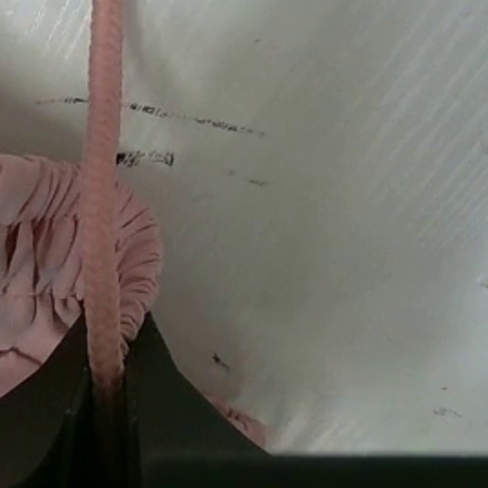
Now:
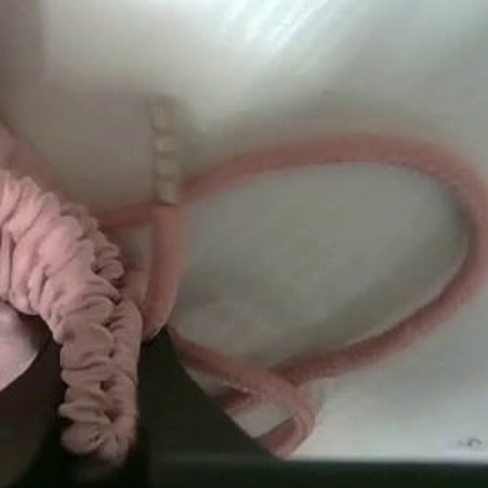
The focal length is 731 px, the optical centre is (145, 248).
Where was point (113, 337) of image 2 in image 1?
moved
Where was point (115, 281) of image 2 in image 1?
moved
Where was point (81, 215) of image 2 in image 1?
moved
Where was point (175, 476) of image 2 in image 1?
on the gripper
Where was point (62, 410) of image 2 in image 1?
on the gripper
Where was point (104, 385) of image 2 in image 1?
on the gripper
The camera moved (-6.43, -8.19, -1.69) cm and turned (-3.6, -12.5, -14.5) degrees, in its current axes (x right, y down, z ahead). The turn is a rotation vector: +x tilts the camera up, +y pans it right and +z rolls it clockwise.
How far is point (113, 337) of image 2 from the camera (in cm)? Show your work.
Same point in image 1: it moved, so can't triangulate
Depth by eye ~ 11.4 cm
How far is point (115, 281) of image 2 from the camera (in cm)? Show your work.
Same point in image 1: it moved, so can't triangulate
Depth by eye ~ 12.3 cm
